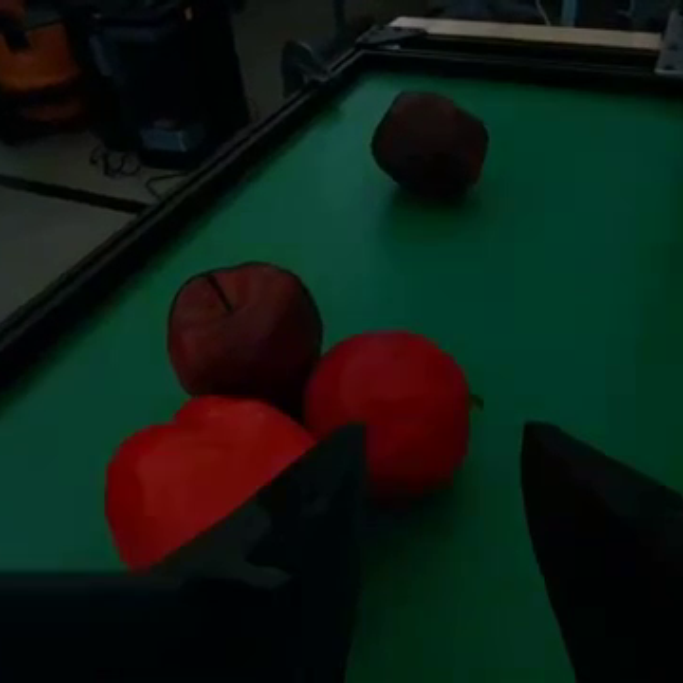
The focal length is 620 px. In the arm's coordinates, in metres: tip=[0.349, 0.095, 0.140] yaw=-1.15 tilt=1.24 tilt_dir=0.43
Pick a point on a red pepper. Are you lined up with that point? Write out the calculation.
Red pepper: pixel (194, 482)
Where the gripper would land if lowered vertically: below the image
Offset right in the image: about -0.078 m
Offset up in the image: about 0.053 m
Image right, in the arm's axes = (cos(yaw), sin(yaw)) = (cos(-1.15), sin(-1.15)) = (0.408, -0.913)
Image up, in the arm's axes = (-sin(yaw), cos(yaw)) = (0.913, 0.408)
Move = offset right * image right + offset up * image up = -0.078 * (0.408, -0.913) + 0.053 * (0.913, 0.408) = (0.017, 0.093) m
Target = tip + move = (0.349, 0.095) + (0.017, 0.093) = (0.366, 0.188) m
Length of the move = sqrt(0.017^2 + 0.093^2) = 0.095 m
Lined up (within 0.02 m)? 0.095 >= 0.02, so no
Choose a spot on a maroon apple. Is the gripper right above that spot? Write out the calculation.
Maroon apple: pixel (245, 329)
Where the gripper would land if lowered vertically: below the image
Offset right in the image: about -0.074 m
Offset up in the image: about 0.125 m
Image right, in the arm's axes = (cos(yaw), sin(yaw)) = (cos(-1.15), sin(-1.15)) = (0.408, -0.913)
Image up, in the arm's axes = (-sin(yaw), cos(yaw)) = (0.913, 0.408)
Move = offset right * image right + offset up * image up = -0.074 * (0.408, -0.913) + 0.125 * (0.913, 0.408) = (0.084, 0.119) m
Target = tip + move = (0.349, 0.095) + (0.084, 0.119) = (0.433, 0.214) m
Length of the move = sqrt(0.084^2 + 0.119^2) = 0.146 m
Lined up (within 0.02 m)? 0.146 >= 0.02, so no
